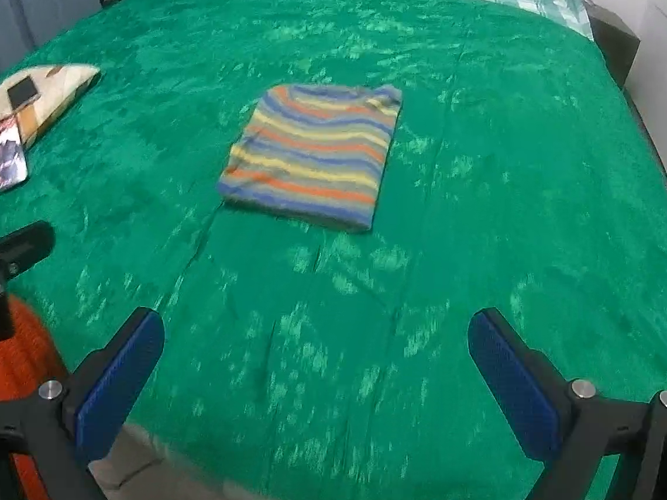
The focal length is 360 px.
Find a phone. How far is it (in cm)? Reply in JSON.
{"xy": [8, 157], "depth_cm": 50.3}
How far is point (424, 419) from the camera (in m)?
0.27
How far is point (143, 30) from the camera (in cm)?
85.7
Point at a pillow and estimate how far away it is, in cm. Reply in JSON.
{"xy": [50, 80], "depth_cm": 62.2}
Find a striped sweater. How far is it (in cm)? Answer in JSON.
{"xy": [310, 152], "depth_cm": 47.6}
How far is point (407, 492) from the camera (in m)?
0.23
